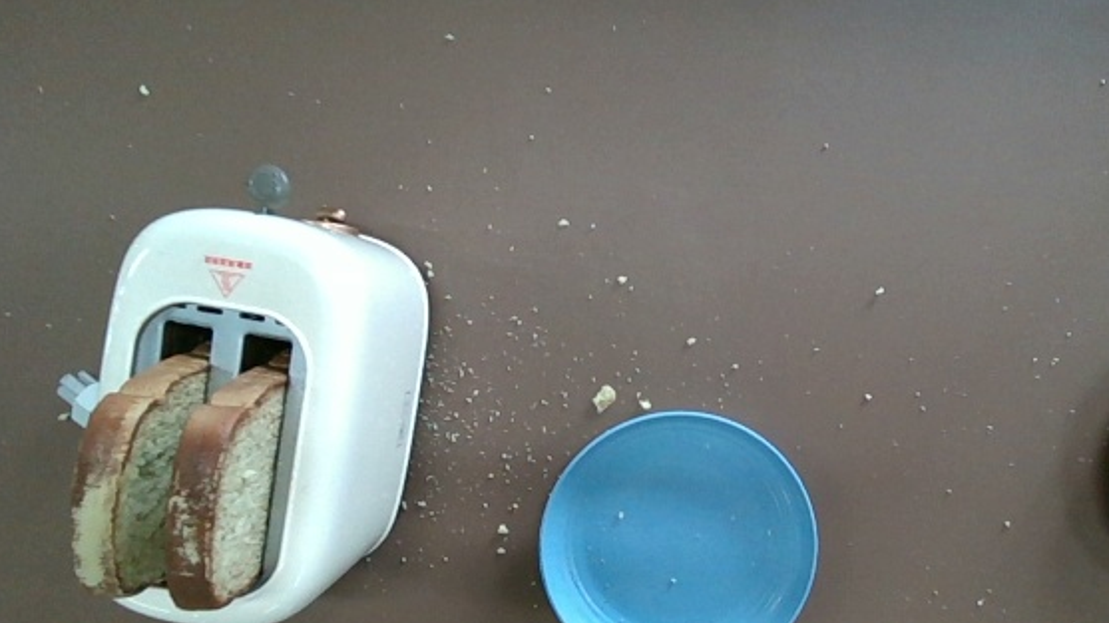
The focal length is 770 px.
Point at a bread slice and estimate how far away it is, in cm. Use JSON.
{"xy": [130, 440], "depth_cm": 33.2}
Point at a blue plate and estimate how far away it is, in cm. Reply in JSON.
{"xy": [679, 536], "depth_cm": 56.4}
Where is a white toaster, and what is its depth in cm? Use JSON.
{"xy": [253, 285], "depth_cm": 38.9}
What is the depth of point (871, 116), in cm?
54.9
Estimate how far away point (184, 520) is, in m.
0.327
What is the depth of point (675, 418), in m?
0.543
